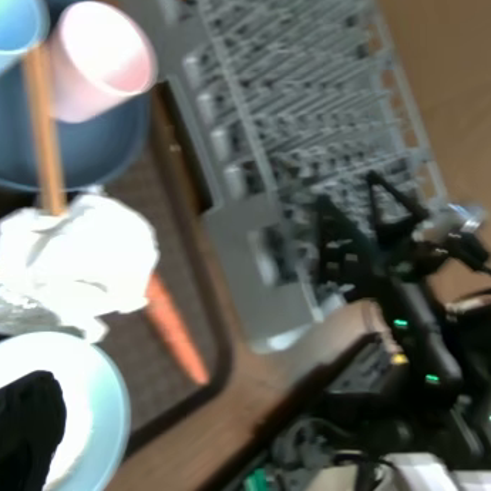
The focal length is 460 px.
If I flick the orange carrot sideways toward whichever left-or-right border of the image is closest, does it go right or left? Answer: left
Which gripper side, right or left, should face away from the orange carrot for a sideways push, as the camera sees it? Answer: right
